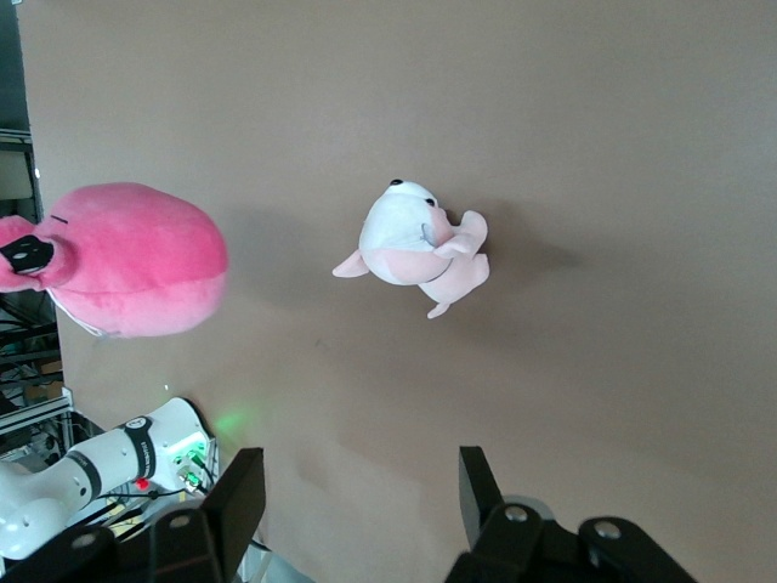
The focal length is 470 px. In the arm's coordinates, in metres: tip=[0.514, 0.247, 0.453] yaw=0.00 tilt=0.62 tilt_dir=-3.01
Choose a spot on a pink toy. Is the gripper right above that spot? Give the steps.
Pink toy: at (410, 245)
Spot straight below the gripper: (610, 279)
Error right in the picture ≈ -0.162 m
Error up in the picture ≈ 0.045 m
Picture right, in the arm's axes = (cos(yaw), sin(yaw)) = (cos(0.00), sin(0.00)) = (1.000, 0.000)
Picture up, in the arm's axes = (-sin(yaw), cos(yaw)) = (0.000, 1.000)
Move = error right * picture right + error up * picture up = -0.162 * (1.000, 0.000) + 0.045 * (0.000, 1.000) = (-0.162, 0.045) m
Goal = tip + move = (0.514, 0.247) + (-0.162, 0.045) = (0.352, 0.292) m
Length of the move = sqrt((-0.162)^2 + 0.045^2) = 0.168 m
Lined up (within 0.02 m)? 0.168 >= 0.02, so no
